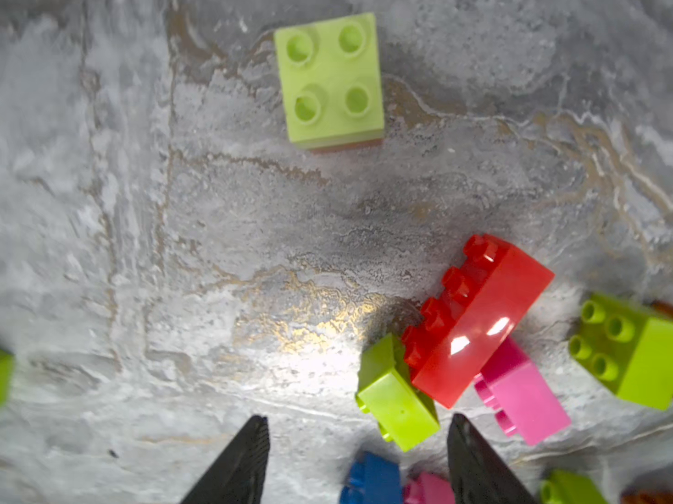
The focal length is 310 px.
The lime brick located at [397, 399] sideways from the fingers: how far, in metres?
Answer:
Close to 0.014 m right.
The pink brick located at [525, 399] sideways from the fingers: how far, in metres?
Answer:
Close to 0.064 m right.
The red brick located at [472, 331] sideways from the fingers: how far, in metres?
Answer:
Close to 0.041 m right.
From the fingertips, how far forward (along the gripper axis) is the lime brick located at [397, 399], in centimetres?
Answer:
It's 2.4 cm.
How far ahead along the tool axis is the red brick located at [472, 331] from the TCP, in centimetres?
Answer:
About 3.0 cm.
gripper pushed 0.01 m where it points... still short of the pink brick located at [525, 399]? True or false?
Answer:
true
